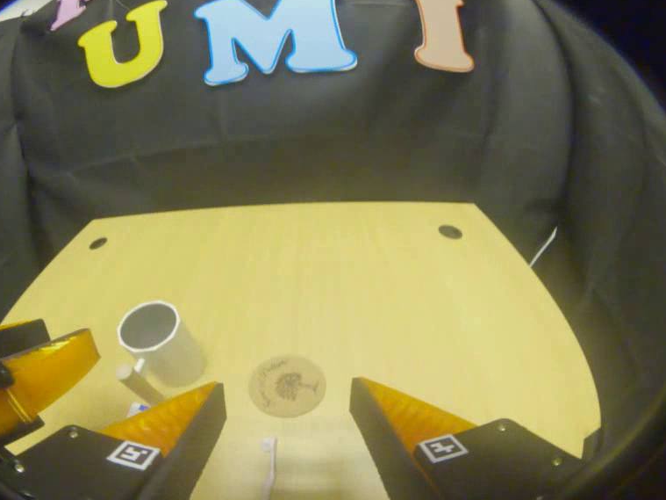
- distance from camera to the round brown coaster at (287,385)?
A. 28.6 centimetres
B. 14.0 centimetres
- A. 28.6 centimetres
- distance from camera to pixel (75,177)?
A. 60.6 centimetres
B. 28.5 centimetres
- A. 60.6 centimetres
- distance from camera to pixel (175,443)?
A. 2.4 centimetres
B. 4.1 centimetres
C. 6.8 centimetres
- C. 6.8 centimetres
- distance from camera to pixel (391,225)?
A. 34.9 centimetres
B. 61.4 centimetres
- B. 61.4 centimetres
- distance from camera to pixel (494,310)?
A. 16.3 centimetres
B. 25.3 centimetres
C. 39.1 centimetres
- C. 39.1 centimetres
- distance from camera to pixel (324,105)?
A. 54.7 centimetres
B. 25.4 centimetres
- A. 54.7 centimetres
